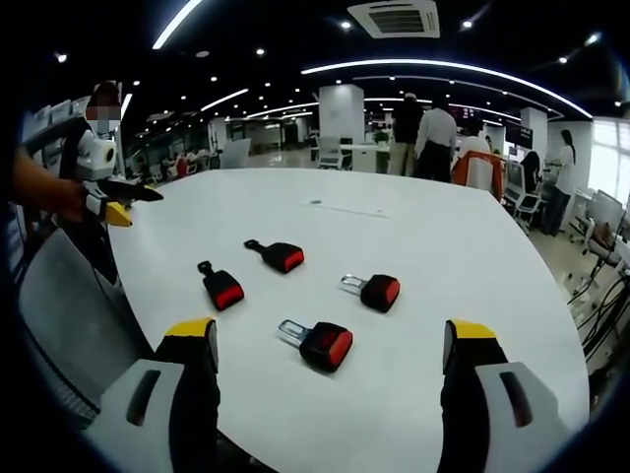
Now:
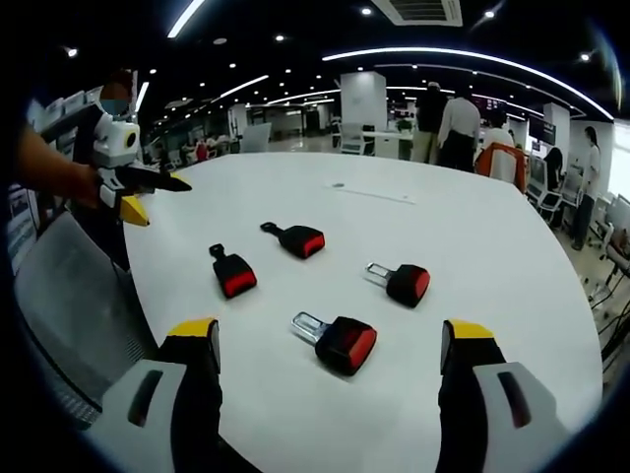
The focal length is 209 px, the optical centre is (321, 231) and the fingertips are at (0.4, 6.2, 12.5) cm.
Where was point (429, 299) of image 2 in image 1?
[400, 304]
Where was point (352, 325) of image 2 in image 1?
[331, 329]
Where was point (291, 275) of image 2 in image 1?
[274, 288]
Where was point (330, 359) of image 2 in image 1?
[313, 359]
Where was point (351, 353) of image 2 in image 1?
[331, 352]
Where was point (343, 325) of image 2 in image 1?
[322, 329]
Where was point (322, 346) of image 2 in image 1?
[305, 347]
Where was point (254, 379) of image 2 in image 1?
[247, 380]
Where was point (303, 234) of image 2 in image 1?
[284, 250]
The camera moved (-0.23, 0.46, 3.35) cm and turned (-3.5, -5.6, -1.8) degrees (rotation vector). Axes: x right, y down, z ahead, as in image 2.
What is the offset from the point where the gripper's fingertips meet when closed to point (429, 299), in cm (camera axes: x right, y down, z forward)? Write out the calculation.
In image 1: (400, 304)
Lens distortion: too large to triangulate
Depth ≈ 24.9 cm
Right of the camera ≈ 14.9 cm
Down from the camera ≈ 9.3 cm
Offset = (right, down, depth) - fingertips = (14.9, 9.3, 24.9) - (0.4, 6.2, 12.5) = (14.5, 3.1, 12.4) cm
Between the fingers? no
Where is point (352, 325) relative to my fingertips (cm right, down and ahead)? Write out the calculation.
In image 1: (331, 329)
Lens distortion: too large to triangulate
Depth ≈ 18.7 cm
Right of the camera ≈ 3.0 cm
Down from the camera ≈ 9.1 cm
Offset = (right, down, depth) - fingertips = (3.0, 9.1, 18.7) - (0.4, 6.2, 12.5) = (2.6, 2.9, 6.2) cm
Between the fingers? no
